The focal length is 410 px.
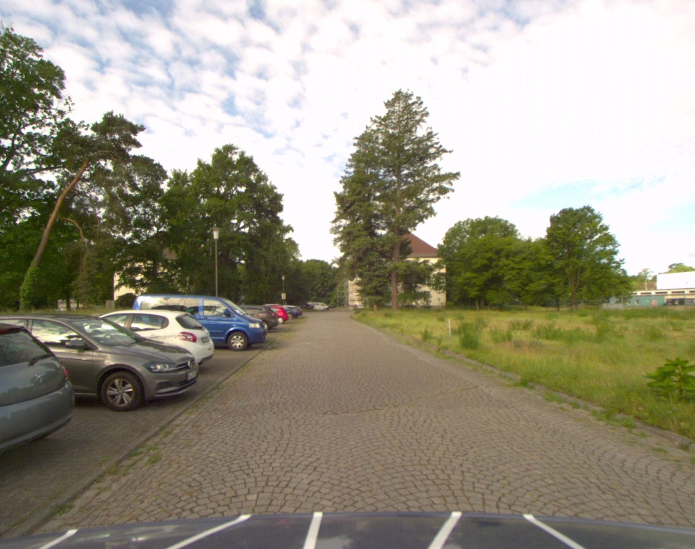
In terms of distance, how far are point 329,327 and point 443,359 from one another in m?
16.1

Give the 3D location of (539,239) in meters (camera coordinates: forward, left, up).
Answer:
(56.43, -25.09, 4.45)

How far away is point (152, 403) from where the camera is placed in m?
5.76

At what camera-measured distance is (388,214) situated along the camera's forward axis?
5845cm

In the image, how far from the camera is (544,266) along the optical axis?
158 feet

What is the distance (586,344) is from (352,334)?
35.5 ft

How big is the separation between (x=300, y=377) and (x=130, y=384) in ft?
13.0

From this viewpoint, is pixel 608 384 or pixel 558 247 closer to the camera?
pixel 608 384

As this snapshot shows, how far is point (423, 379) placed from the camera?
8960mm

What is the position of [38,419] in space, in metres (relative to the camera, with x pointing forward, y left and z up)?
(3.80, 3.11, -1.45)

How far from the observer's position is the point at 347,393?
24.5 feet

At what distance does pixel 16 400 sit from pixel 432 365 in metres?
9.59

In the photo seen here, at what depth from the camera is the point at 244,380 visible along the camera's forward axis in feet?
30.2

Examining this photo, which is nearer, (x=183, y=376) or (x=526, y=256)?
(x=183, y=376)

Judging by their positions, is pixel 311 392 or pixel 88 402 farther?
pixel 311 392

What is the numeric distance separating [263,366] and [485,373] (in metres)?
5.83

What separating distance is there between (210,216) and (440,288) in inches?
1722

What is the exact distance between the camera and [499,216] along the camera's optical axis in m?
79.5

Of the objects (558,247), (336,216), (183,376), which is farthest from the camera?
(336,216)

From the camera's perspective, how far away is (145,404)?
5732 mm

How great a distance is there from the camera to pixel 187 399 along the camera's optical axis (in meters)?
7.06

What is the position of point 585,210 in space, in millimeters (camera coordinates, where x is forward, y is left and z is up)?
(45568, -24779, 6517)

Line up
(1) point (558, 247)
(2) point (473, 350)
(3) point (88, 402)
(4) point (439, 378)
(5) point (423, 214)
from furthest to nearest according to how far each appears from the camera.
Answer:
1. (5) point (423, 214)
2. (1) point (558, 247)
3. (2) point (473, 350)
4. (4) point (439, 378)
5. (3) point (88, 402)
